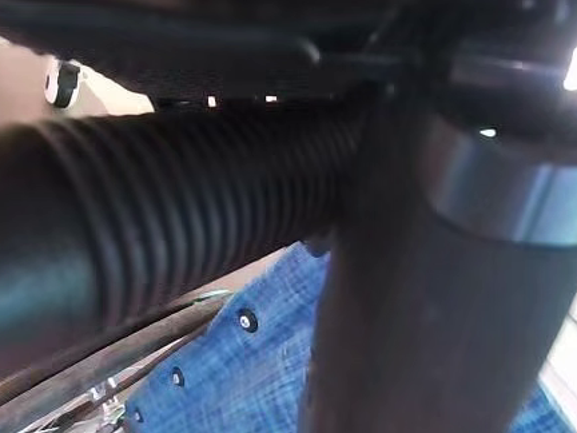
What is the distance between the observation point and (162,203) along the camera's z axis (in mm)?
46

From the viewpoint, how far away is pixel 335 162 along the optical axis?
0.06 meters

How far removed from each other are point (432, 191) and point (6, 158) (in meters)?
0.05

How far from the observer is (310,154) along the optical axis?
0.06m

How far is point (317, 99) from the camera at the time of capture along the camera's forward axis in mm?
64

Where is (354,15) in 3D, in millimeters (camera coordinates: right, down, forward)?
(8, -24, 50)

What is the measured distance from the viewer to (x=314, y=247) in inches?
2.78

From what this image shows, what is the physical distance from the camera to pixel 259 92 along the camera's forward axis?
0.206ft

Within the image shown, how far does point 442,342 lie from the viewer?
0.05 m

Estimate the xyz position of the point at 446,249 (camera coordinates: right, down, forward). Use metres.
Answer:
(0.019, 0.004, 0.049)

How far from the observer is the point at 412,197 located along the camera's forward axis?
0.165 ft

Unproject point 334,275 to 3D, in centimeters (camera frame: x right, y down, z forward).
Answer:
(0.7, 0.9, 6.3)

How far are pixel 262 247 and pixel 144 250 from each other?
20 mm

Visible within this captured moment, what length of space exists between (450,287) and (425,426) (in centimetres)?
2.3

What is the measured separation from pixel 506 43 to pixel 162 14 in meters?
0.04

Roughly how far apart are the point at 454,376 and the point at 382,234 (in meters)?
0.02

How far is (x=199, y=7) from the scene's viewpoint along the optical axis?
0.05 m

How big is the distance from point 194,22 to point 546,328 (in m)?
0.06
